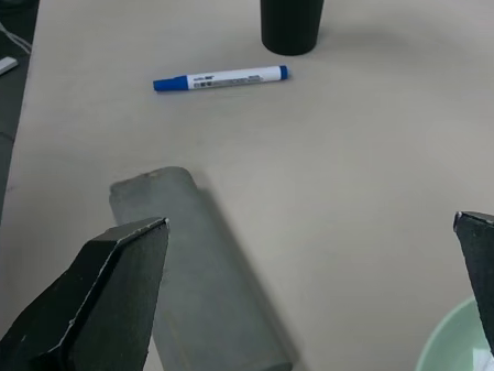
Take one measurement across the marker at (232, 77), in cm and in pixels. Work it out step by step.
Physical size: about 12.5 cm
Endpoints: (153, 86), (288, 72)
Size in the image = sqrt((288 - 153)^2 + (86 - 72)^2) = 136 px
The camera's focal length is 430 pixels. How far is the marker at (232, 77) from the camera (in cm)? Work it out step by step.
Distance = focal length * physical size / size in the image = 430 * 12.5 / 136 = 39.5 cm
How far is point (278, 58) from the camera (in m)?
0.441
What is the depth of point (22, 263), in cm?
27.1
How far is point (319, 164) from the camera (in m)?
0.338
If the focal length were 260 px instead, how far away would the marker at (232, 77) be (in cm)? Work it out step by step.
Distance = focal length * physical size / size in the image = 260 * 12.5 / 136 = 23.9 cm
